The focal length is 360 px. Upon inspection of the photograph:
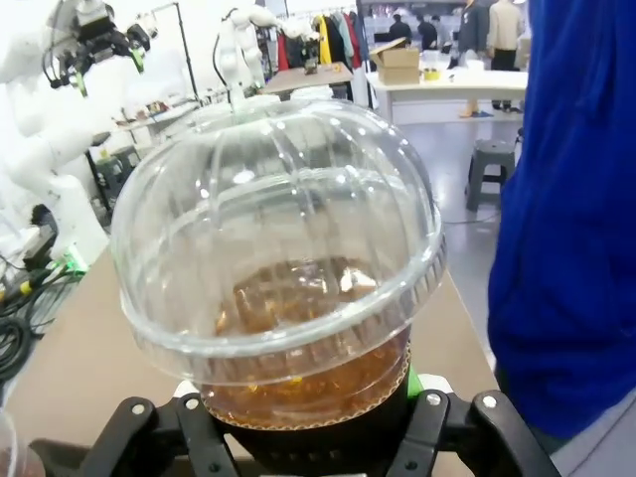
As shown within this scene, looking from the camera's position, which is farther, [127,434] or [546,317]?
[546,317]

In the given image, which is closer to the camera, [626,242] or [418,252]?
[418,252]

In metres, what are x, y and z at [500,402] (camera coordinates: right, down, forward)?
(0.053, 0.045, 0.089)

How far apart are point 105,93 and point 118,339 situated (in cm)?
313.8

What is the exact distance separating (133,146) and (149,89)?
6.444ft

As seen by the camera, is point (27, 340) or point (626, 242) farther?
point (27, 340)

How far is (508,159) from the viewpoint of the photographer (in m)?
2.008

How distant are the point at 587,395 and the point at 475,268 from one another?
4.905 ft

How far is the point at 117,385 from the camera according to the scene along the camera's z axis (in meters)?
0.348

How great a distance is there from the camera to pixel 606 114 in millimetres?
249

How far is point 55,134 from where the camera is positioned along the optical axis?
676 millimetres

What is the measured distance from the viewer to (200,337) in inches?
3.09

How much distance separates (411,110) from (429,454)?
189.87 inches

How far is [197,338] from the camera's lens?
0.078m

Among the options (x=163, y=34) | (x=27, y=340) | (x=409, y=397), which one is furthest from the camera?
(x=163, y=34)

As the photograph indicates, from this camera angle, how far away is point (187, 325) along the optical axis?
0.080 meters

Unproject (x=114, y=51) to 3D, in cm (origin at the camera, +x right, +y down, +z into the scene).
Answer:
(-31.3, -30.3, 43.2)

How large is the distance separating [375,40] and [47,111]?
4.839 metres

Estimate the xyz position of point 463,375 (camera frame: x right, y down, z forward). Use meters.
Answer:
(0.138, 0.121, 0.311)

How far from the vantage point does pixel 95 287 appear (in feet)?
1.711

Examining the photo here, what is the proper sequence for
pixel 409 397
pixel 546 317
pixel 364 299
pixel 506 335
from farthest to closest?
pixel 506 335
pixel 546 317
pixel 409 397
pixel 364 299

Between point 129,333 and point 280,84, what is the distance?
2166 millimetres

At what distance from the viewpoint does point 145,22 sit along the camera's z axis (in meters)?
2.114
